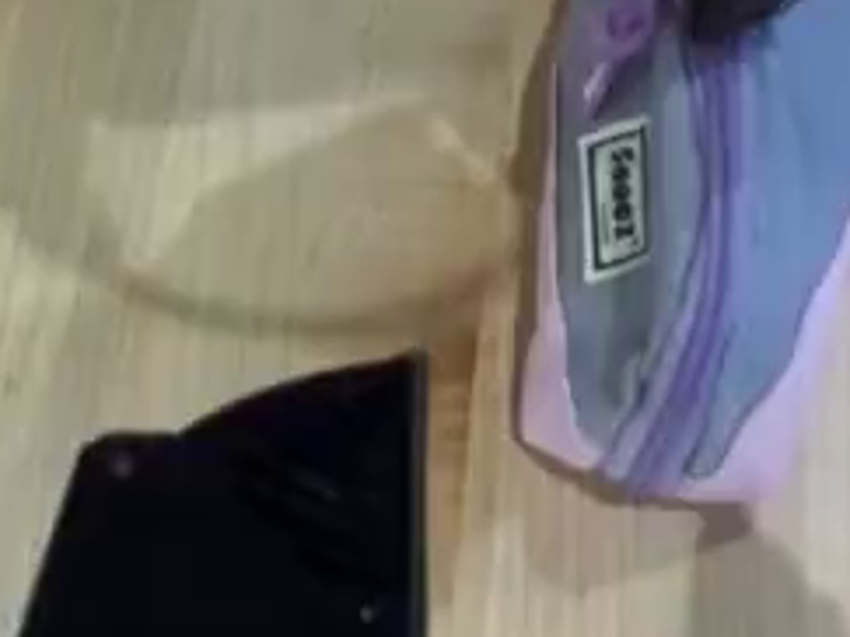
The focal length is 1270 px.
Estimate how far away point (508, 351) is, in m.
0.340
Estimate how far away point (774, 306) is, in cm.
27.3
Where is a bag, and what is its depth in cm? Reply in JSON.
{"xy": [718, 138], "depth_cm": 26.7}
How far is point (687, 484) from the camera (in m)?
0.300
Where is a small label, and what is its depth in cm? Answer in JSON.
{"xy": [620, 239], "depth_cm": 28.7}
